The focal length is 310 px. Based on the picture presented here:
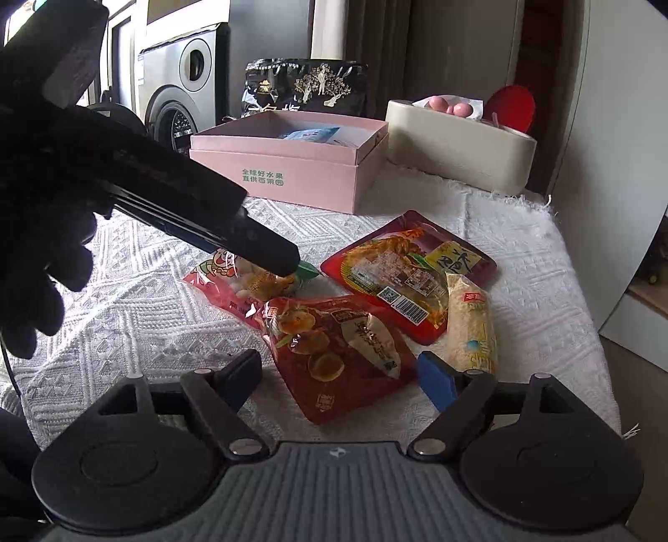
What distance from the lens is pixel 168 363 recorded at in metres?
0.149

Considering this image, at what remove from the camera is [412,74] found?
0.727 metres

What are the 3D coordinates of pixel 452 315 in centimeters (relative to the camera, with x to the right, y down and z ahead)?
(6.9, 2.0, 17.9)

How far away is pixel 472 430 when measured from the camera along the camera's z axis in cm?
6.4

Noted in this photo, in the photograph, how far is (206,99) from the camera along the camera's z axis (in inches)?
30.68

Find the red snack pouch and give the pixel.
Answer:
(340, 350)

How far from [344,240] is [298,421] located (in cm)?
16.7

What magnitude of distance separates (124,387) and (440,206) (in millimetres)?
348

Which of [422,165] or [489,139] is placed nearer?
[489,139]

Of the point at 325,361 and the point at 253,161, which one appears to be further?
the point at 253,161

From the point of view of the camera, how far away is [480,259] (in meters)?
0.241

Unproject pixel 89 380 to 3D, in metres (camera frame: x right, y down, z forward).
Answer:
(-0.141, 0.056, 0.129)

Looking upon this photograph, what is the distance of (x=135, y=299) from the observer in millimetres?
184

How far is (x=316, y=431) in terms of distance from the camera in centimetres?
13.1

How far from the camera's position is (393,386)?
5.69 inches

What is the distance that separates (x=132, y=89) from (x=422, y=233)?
5.460 ft

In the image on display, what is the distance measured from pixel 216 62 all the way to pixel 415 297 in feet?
2.975

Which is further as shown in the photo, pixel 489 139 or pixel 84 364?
pixel 489 139
